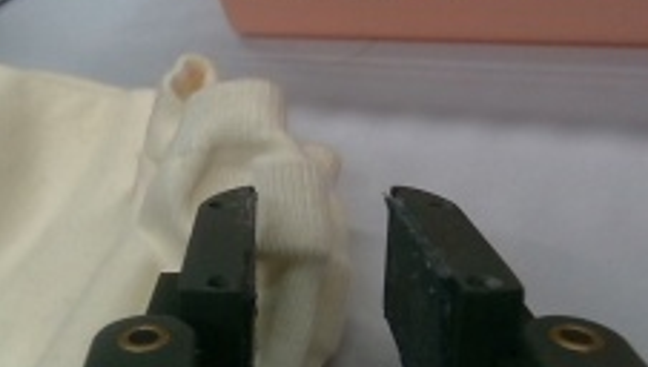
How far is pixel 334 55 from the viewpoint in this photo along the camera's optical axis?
186 mm

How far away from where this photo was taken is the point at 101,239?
0.433 feet

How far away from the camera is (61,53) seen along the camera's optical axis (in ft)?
0.731

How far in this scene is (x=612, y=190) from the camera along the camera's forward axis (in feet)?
0.441

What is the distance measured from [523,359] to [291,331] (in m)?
0.042

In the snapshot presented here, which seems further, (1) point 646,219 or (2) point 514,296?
(1) point 646,219

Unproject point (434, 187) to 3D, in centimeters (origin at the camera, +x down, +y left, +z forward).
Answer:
(0.1, -2.5, 14.5)

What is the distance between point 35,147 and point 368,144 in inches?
3.36

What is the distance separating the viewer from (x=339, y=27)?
0.184 m

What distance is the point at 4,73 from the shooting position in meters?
0.163

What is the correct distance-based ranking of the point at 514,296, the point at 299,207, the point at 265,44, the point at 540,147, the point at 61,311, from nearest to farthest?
the point at 514,296
the point at 299,207
the point at 61,311
the point at 540,147
the point at 265,44

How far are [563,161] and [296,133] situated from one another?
2.58 inches

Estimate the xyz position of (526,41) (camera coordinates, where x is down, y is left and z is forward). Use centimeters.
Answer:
(-3.7, -5.2, 16.8)

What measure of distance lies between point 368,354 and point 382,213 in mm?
35

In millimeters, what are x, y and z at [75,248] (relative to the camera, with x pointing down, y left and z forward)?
(14, 55, 134)

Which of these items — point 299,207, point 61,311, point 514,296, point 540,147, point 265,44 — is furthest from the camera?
point 265,44

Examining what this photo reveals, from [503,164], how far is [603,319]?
1.67 inches

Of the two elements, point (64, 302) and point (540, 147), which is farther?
point (540, 147)

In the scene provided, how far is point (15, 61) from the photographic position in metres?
0.226

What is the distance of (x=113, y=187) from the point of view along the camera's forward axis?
0.142 meters

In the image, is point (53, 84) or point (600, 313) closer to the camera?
point (600, 313)

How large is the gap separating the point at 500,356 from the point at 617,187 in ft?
0.259

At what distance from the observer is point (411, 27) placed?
176 mm
